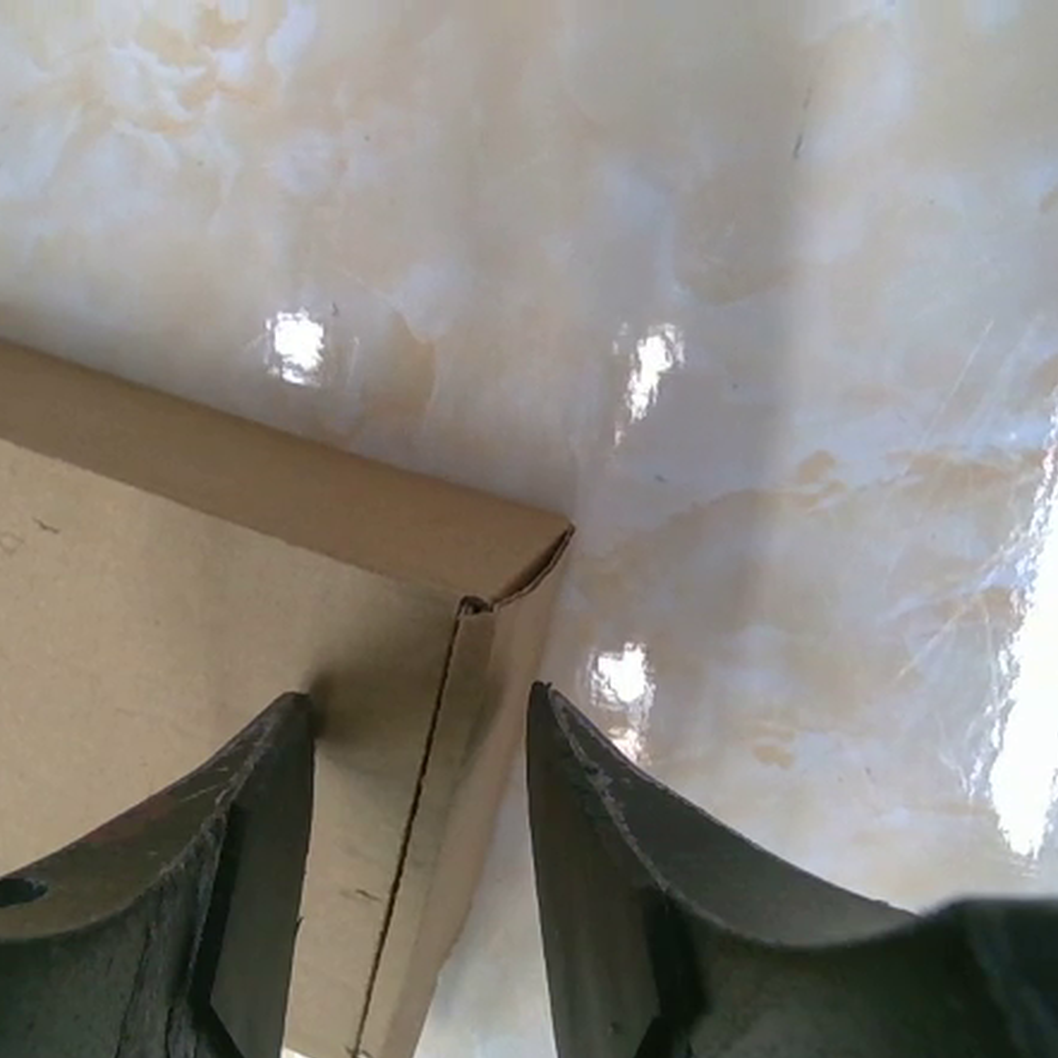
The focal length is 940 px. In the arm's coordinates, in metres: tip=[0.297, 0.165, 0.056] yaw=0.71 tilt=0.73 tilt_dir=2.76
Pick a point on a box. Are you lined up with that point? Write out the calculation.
Box: pixel (1, 580)
Where the gripper would land if lowered straight down: (421, 709)
Error right in the image ≈ -0.078 m
Error up in the image ≈ 0.015 m
Image right, in the arm's axes = (cos(yaw), sin(yaw)) = (cos(0.71), sin(0.71)) = (0.758, 0.652)
Image up, in the arm's axes = (-sin(yaw), cos(yaw)) = (-0.652, 0.758)
Move = error right × image right + error up × image up = -0.078 × (0.758, 0.652) + 0.015 × (-0.652, 0.758) = (-0.069, -0.039) m
Target = tip + move = (0.297, 0.165) + (-0.069, -0.039) = (0.228, 0.126) m
Length of the move = √((-0.069)² + (-0.039)²) = 0.079 m
Lined up (within 0.02 m)? 0.079 ≥ 0.02, so no
